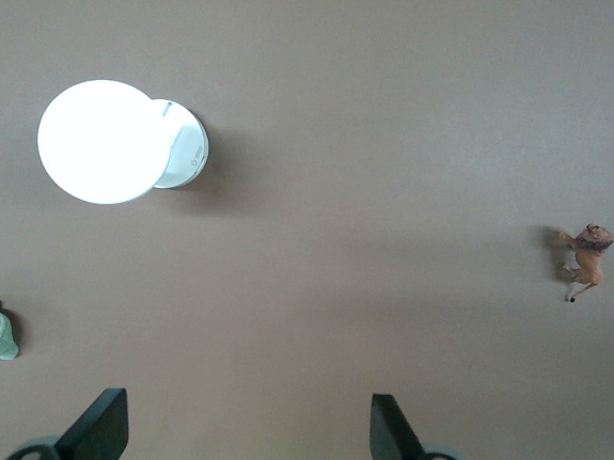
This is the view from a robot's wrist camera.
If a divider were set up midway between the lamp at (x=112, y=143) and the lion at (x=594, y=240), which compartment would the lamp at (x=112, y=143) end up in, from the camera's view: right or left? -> left
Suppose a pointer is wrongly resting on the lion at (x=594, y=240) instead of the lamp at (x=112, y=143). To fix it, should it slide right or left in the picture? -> left
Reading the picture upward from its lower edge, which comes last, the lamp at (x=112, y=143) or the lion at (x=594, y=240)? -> the lamp
